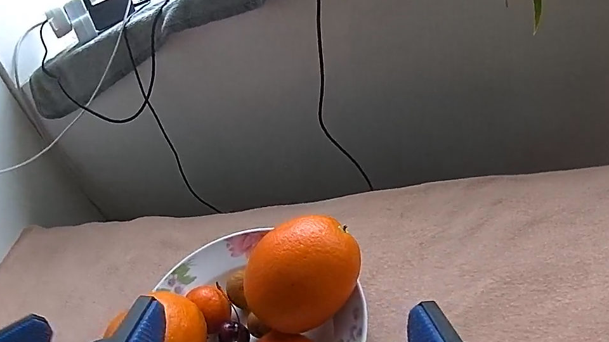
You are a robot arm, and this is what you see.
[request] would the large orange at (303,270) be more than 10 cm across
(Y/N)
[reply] N.
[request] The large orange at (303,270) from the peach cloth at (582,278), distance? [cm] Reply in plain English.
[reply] I'd say 19.4 cm.
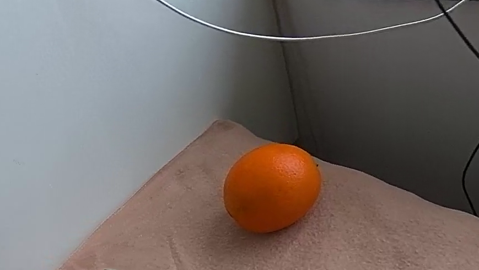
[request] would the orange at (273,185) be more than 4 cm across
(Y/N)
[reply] Y.
